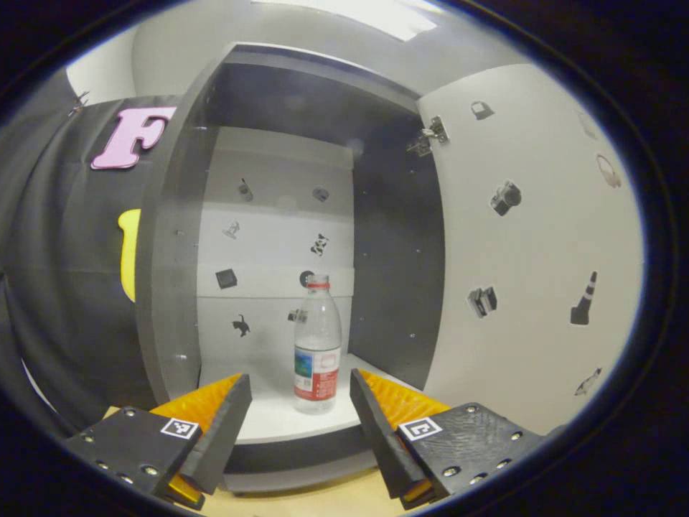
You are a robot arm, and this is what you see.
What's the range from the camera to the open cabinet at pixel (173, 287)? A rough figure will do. 20 cm
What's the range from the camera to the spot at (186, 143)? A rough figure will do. 17 cm
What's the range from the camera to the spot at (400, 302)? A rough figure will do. 42 cm
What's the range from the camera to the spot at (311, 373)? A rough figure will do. 27 cm
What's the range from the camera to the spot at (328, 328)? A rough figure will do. 29 cm
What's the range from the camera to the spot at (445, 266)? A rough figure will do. 33 cm
